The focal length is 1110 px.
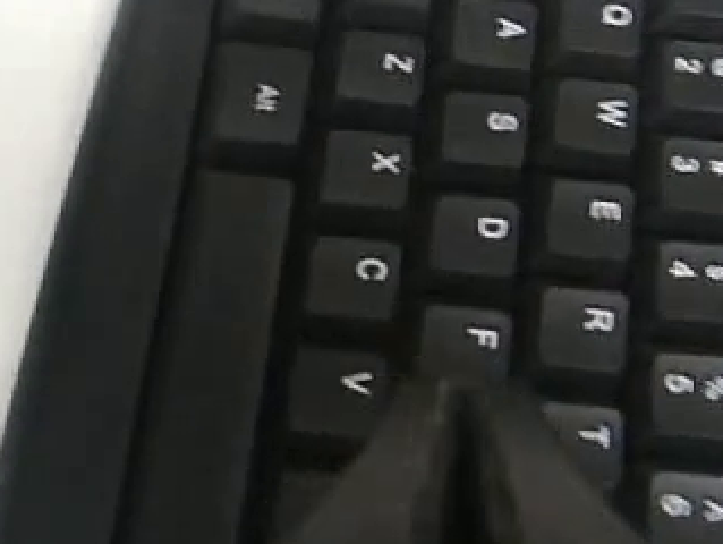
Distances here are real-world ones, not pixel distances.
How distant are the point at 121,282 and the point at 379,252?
42mm

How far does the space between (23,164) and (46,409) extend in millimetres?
47

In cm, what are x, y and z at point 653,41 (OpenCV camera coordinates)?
(5.2, -4.1, 19.3)

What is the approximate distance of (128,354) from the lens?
0.180 m

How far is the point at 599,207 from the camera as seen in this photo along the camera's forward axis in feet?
0.601

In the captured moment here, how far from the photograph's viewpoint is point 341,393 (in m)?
0.175

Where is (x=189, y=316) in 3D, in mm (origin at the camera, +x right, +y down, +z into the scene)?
(-27, 7, 179)

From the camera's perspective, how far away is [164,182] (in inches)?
7.37

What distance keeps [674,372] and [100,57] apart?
116mm

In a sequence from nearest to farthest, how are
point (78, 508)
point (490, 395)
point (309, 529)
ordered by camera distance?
point (309, 529) → point (490, 395) → point (78, 508)

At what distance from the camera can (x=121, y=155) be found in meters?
0.189

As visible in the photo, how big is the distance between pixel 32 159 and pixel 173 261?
38mm

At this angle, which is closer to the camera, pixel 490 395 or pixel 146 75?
pixel 490 395

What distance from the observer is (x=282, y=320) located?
17.9 centimetres

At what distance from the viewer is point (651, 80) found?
7.48 inches

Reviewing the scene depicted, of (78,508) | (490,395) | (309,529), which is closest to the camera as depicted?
(309,529)

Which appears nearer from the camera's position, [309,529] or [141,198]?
[309,529]

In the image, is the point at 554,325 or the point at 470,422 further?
the point at 554,325

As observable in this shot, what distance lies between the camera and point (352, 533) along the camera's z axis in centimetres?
8.4

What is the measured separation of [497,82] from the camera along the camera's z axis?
0.191 m

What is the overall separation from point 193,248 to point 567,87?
6.8 centimetres

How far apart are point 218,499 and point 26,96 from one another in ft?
0.274

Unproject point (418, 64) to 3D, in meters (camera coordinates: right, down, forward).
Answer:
(0.010, -0.036, 0.189)
